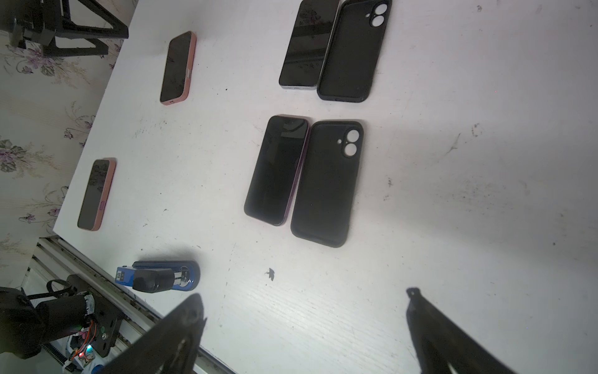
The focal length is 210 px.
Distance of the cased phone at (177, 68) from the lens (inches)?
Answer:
17.3 in.
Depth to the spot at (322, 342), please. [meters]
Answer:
The spot at (322, 342) sits about 0.243 m away.
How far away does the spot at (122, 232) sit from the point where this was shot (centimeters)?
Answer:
I'd say 42.0 cm.
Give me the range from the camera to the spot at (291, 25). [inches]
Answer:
Estimated at 14.2 in.
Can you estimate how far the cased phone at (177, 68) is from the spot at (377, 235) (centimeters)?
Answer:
roughly 49.1 cm
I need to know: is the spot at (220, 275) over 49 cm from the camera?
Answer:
Nope
